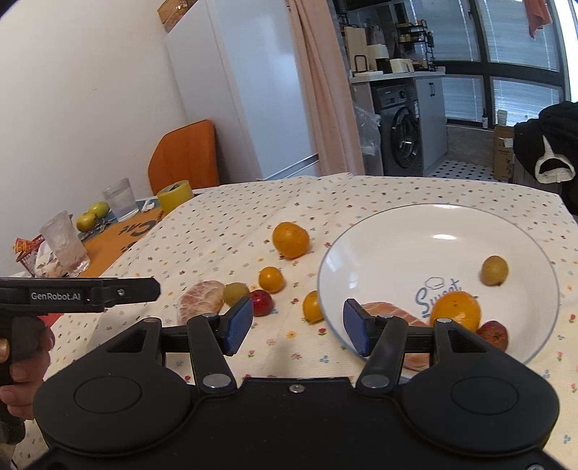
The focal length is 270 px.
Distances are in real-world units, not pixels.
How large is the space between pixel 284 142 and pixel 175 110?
665 millimetres

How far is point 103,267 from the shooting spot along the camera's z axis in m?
0.423

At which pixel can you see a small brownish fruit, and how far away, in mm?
(494,269), 187 mm

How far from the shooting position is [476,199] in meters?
0.328

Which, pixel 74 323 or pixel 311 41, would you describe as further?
pixel 311 41

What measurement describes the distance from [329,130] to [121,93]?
3.501ft

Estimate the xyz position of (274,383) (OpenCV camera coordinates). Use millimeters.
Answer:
(-5, 34, 57)

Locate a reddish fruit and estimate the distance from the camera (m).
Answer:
(493, 334), 0.136 m

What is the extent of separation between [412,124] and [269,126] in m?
1.247

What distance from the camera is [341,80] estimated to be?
109.4cm

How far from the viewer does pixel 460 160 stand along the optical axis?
7.437 feet

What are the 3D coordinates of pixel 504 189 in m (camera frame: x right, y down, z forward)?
(0.334, -0.079, 0.335)

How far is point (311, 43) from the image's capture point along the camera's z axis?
96.7 cm

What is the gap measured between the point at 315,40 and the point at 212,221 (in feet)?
3.344

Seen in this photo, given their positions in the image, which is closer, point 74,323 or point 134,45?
point 74,323

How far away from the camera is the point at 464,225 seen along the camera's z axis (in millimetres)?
246

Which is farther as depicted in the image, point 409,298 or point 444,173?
point 444,173

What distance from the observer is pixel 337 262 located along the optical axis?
23.8 centimetres

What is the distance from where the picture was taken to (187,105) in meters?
1.174
